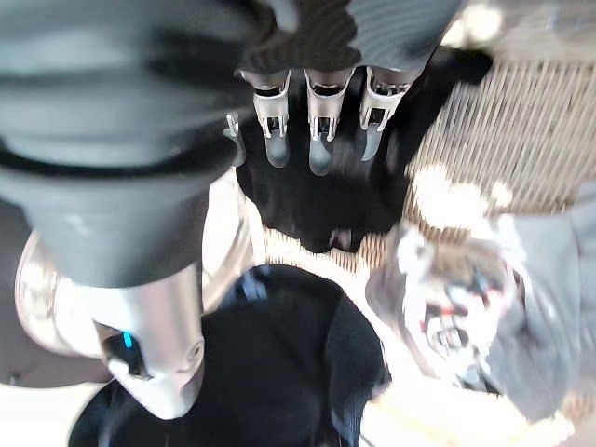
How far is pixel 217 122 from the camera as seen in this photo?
0.176ft

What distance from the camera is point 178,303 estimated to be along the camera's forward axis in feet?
0.224

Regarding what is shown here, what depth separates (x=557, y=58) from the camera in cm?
15.8

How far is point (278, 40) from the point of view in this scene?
0.064 metres

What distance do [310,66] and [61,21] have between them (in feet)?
0.200

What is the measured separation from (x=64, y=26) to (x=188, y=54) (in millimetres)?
15

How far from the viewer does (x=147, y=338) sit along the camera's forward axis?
0.223 ft

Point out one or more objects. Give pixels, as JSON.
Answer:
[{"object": "grey cloth", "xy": [466, 308]}]

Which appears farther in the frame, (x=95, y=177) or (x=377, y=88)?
(x=377, y=88)

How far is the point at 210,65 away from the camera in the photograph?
1.86 inches

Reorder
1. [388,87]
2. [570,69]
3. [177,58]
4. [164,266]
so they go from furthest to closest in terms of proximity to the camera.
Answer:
[570,69] → [388,87] → [164,266] → [177,58]

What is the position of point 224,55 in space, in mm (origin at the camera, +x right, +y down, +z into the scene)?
(-10, -29, 48)

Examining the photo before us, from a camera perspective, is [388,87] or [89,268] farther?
[388,87]

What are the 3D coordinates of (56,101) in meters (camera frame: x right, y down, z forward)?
(-0.031, -0.019, 0.040)

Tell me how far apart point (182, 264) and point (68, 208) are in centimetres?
2.4

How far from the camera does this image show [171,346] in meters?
0.071

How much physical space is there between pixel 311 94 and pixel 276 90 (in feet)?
0.057

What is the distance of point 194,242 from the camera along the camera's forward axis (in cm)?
6.5
